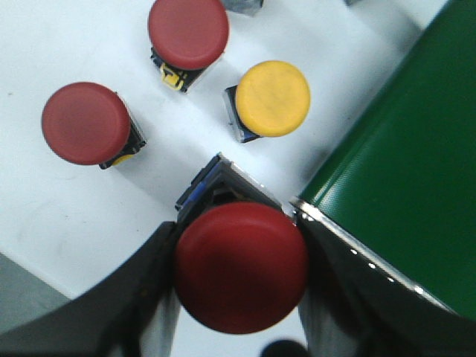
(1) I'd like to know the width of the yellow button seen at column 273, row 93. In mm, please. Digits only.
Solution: 38
